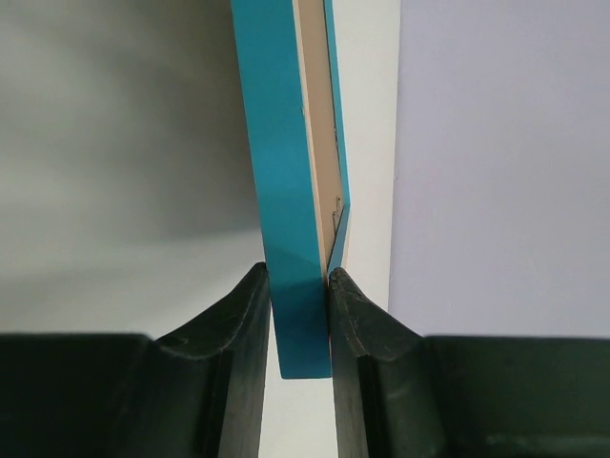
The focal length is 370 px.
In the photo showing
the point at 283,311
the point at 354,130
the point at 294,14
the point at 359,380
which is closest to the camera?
the point at 359,380

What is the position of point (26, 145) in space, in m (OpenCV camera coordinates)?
(-0.137, -0.040, 0.180)

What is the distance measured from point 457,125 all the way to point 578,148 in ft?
0.55

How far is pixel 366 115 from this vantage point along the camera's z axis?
1.748 ft

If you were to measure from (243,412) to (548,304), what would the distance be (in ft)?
1.83

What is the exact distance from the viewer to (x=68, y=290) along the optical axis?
197 millimetres

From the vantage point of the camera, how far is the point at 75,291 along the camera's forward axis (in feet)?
0.66

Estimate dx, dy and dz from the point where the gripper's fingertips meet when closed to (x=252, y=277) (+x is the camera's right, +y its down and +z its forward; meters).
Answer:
(-0.016, -0.001, -0.021)

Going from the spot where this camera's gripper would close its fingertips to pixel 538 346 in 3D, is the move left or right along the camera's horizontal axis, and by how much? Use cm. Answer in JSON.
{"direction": "right", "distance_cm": 2.3}

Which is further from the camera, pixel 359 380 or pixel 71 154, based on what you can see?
pixel 71 154

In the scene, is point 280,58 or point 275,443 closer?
point 280,58

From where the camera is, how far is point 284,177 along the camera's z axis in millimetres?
118

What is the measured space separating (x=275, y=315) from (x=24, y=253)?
13.8 centimetres

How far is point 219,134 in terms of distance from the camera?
28.8cm

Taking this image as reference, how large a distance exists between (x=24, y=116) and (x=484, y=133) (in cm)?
57.6

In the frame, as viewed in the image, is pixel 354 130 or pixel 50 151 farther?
pixel 354 130

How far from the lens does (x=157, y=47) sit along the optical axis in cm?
24.0

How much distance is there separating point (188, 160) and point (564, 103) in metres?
0.53

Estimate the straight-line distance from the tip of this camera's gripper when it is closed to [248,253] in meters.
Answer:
0.17

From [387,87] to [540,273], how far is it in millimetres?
363

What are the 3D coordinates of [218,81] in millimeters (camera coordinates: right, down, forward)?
(-68, -113, 286)

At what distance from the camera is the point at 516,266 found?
0.54 meters

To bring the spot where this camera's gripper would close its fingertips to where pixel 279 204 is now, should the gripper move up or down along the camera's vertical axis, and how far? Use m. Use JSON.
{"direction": "up", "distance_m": 0.026}

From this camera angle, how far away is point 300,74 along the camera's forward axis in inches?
4.37

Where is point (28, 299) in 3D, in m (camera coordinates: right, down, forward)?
(-0.137, 0.035, 0.182)

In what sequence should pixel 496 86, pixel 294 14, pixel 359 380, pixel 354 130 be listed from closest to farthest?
pixel 359 380
pixel 294 14
pixel 354 130
pixel 496 86

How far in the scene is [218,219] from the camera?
0.946 ft
